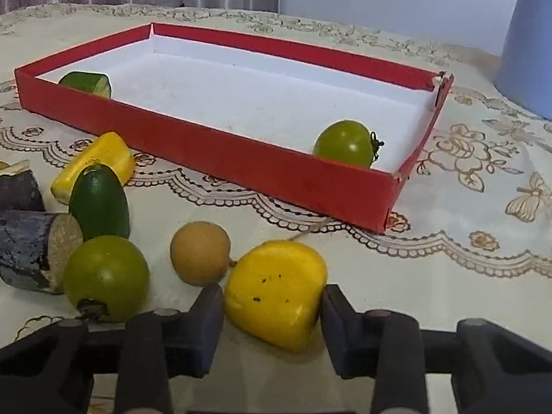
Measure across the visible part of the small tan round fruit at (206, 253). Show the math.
Real span ≈ 2.5 cm
Edges: (170, 253), (229, 253)
Span in pixels = 229 - 170 = 59 px
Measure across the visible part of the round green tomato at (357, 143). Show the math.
Real span ≈ 3.5 cm
Edges: (320, 135), (378, 148)
Span in pixels = sqrt((378 - 320)^2 + (148 - 135)^2) = 59 px
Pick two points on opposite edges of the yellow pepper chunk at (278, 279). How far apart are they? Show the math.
Real span ≈ 3.5 cm
Edges: (260, 337), (291, 241)
Span in pixels = sqrt((291 - 260)^2 + (337 - 241)^2) = 101 px
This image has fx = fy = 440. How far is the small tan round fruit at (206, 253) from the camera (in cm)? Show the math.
Distance = focal length * real span / span in pixels = 440 * 2.5 / 59 = 18.6 cm
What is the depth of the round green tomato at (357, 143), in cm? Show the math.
Distance = focal length * real span / span in pixels = 440 * 3.5 / 59 = 26.1 cm
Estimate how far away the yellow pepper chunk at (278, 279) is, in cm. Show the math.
Distance = focal length * real span / span in pixels = 440 * 3.5 / 101 = 15.2 cm
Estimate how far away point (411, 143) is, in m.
0.307
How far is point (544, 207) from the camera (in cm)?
24.8
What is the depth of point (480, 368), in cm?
6.8
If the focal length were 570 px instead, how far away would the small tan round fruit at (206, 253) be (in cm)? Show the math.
Distance = focal length * real span / span in pixels = 570 * 2.5 / 59 = 24.2 cm
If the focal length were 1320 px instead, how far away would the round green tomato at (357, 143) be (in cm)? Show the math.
Distance = focal length * real span / span in pixels = 1320 * 3.5 / 59 = 78.3 cm
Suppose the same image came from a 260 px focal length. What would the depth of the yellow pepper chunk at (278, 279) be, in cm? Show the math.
Distance = focal length * real span / span in pixels = 260 * 3.5 / 101 = 9.0 cm
